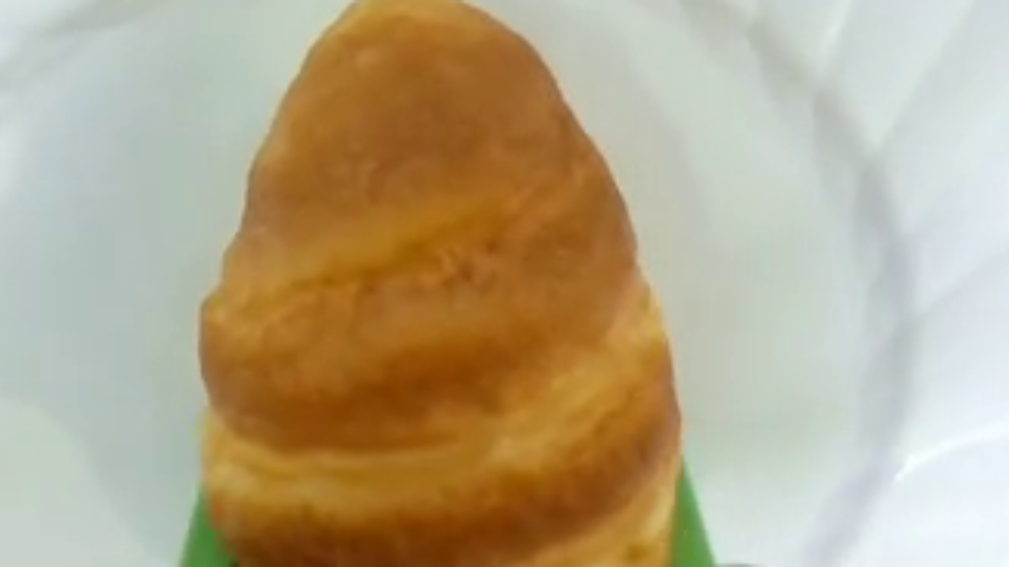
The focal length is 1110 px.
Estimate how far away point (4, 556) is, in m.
0.152
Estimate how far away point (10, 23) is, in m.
0.118
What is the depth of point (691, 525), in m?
0.118
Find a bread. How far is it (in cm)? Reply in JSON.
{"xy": [444, 438], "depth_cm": 9.9}
